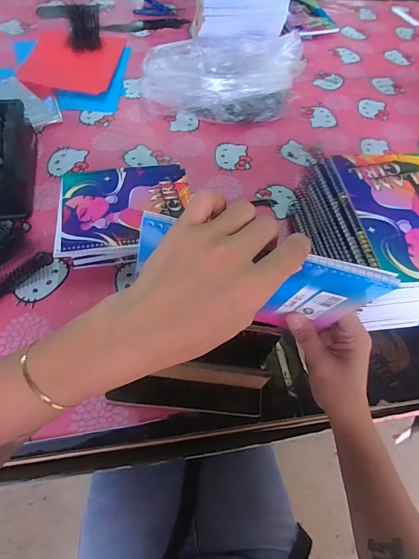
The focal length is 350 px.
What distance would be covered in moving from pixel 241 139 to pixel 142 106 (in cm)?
23.0

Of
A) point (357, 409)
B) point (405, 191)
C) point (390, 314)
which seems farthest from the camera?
point (390, 314)

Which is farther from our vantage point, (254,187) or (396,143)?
(396,143)

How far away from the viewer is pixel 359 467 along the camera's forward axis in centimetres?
36.2

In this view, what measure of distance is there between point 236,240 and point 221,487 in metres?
0.503

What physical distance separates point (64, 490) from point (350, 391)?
116.7cm

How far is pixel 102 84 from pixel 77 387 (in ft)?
2.528

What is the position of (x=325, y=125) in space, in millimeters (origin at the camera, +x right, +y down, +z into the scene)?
(262, -349, 765)

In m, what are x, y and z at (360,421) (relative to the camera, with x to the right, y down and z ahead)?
(0.146, 0.135, 0.348)

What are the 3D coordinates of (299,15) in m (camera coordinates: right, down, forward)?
(0.274, -0.799, 0.997)

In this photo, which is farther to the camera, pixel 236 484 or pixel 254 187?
pixel 254 187

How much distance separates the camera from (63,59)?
31.65 inches

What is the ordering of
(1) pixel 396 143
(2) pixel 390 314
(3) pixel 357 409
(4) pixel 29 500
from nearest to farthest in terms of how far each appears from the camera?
(3) pixel 357 409
(2) pixel 390 314
(1) pixel 396 143
(4) pixel 29 500

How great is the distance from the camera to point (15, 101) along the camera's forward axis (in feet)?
1.904

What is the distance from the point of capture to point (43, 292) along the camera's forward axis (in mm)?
512

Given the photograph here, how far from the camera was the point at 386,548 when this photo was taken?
0.352 m

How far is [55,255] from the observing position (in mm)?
483

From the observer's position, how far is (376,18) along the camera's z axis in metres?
1.079

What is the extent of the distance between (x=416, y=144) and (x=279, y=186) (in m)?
0.358

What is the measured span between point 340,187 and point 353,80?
625mm

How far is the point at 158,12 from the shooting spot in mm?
974

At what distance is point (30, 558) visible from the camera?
109.6cm
